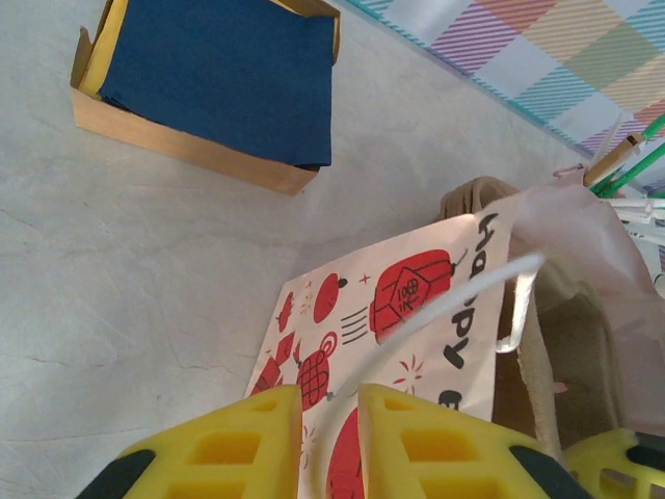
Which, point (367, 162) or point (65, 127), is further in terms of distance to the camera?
point (367, 162)

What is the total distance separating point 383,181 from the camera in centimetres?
48.6

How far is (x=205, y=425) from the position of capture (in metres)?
0.07

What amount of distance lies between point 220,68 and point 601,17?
500 millimetres

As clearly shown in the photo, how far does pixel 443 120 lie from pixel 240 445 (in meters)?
0.57

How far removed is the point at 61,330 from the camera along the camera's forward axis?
303 millimetres

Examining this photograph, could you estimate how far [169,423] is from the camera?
0.32 meters

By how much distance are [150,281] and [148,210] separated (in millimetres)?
63

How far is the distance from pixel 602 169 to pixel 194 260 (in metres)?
0.45

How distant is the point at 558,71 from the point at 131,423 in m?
0.71

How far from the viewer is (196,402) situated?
333 mm

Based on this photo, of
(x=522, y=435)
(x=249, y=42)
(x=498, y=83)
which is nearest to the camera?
(x=522, y=435)

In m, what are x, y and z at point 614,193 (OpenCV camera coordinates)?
(0.368, -0.073, 0.517)

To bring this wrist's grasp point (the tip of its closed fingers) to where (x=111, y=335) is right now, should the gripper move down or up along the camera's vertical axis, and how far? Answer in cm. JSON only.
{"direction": "down", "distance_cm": 3.1}

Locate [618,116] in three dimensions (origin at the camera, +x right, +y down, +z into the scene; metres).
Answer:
(0.488, -0.223, 0.674)

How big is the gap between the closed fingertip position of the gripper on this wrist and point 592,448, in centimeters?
10.8

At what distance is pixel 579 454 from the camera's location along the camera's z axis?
0.469 ft

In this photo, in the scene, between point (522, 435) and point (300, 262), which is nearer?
point (522, 435)

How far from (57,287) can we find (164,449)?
0.30 metres

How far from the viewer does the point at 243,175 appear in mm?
391

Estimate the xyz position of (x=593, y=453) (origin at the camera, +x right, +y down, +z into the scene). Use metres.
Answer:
(0.092, 0.070, 0.139)

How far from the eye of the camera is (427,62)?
58.4 centimetres

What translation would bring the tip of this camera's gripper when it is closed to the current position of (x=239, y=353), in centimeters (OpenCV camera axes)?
(-7.8, 5.6, 26.6)

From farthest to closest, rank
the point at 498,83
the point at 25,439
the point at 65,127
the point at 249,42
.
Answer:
the point at 498,83, the point at 249,42, the point at 65,127, the point at 25,439

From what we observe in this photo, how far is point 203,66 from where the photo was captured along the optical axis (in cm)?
37.6

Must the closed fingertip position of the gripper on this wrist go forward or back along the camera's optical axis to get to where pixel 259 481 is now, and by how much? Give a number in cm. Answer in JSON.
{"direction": "back", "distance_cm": 3.8}
